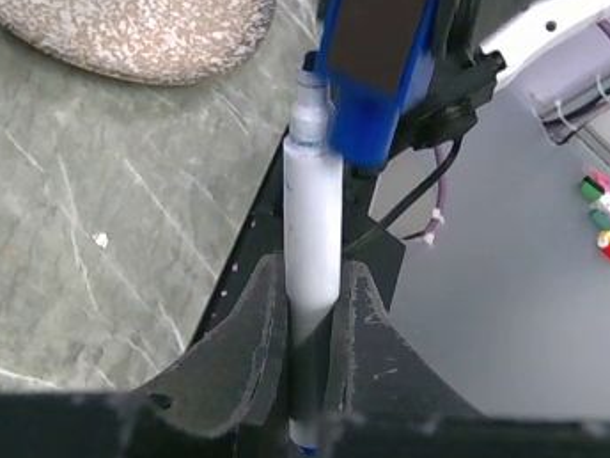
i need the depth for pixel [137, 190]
about 43.0 cm

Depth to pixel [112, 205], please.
about 41.6 cm

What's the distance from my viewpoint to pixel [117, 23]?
about 46.2 cm

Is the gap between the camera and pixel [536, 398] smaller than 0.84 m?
yep

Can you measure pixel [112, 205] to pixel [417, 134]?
about 20.3 cm

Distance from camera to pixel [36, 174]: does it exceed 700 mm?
nope

